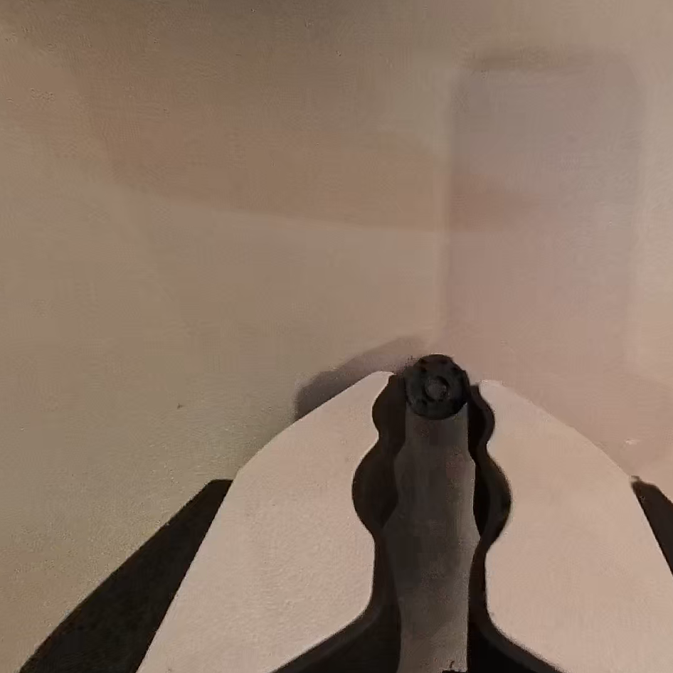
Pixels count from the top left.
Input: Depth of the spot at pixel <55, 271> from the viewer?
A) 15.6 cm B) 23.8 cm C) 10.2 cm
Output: A)
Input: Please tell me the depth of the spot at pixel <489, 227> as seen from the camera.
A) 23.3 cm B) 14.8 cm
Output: B)
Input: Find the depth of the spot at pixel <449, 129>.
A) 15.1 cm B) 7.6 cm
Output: A)
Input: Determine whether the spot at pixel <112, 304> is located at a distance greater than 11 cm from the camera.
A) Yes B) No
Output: A)
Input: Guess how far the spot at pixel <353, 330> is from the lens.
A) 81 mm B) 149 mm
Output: B)
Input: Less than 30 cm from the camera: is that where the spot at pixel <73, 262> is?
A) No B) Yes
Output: B)
